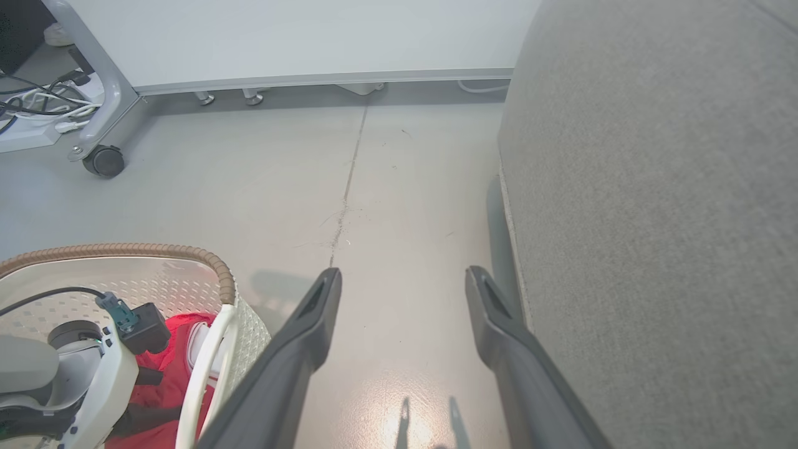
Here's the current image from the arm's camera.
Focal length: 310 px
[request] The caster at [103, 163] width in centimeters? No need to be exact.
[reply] 6 cm.
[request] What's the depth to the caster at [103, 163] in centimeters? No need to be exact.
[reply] 56 cm.
